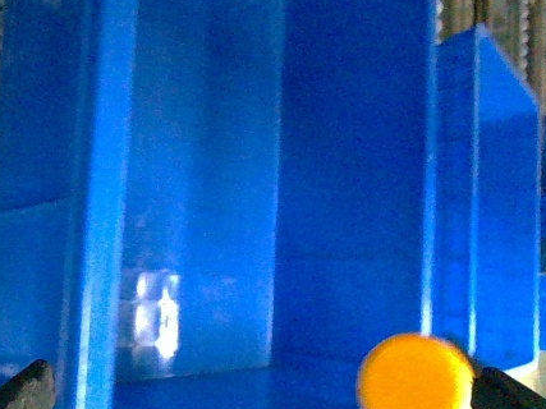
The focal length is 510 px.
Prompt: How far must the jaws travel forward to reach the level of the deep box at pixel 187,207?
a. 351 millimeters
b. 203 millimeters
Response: a. 351 millimeters

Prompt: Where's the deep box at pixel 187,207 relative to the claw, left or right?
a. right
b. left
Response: b. left

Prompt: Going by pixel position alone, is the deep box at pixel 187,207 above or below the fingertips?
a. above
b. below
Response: a. above

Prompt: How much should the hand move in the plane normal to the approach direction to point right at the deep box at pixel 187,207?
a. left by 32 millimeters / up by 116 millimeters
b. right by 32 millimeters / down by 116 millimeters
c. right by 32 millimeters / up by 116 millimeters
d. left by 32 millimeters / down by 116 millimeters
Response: d. left by 32 millimeters / down by 116 millimeters

